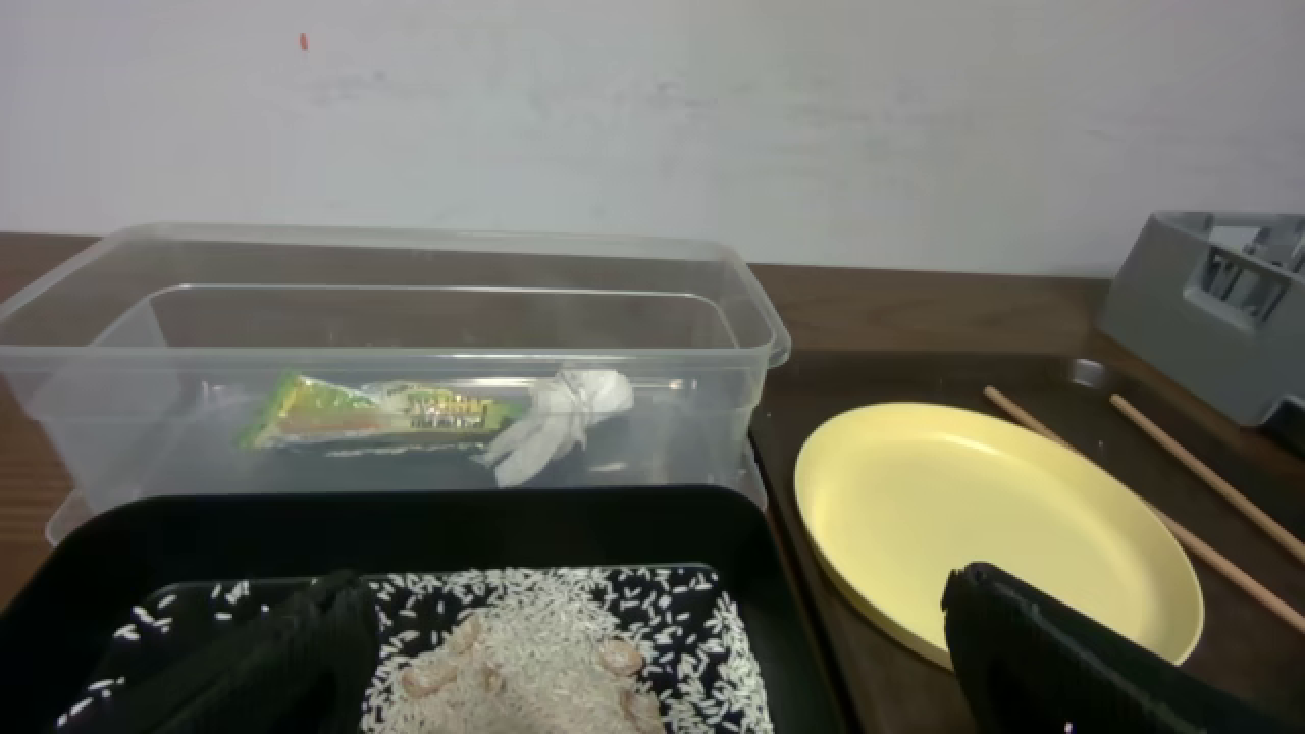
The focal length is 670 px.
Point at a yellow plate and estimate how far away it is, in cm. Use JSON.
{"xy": [941, 488], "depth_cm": 36.1}
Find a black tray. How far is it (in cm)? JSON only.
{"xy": [170, 541], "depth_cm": 26.2}
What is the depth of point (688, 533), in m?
0.29
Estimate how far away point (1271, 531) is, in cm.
35.2
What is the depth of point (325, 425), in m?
0.27
